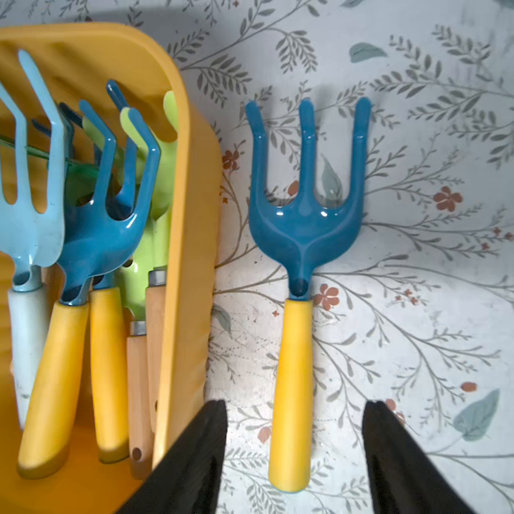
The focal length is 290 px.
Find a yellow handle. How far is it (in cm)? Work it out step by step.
Pixel: (294, 379)
Edges: (275, 395), (312, 397)
Size in the image = √((312 - 275)² + (397 - 395)²) = 37 px
Actual size ≈ 2.3 cm
Depth = focal length · actual size / size in the image = 290 · 2.3 / 37 = 18.0 cm
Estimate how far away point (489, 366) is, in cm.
16.9
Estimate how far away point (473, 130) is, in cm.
17.3
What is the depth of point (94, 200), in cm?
17.9
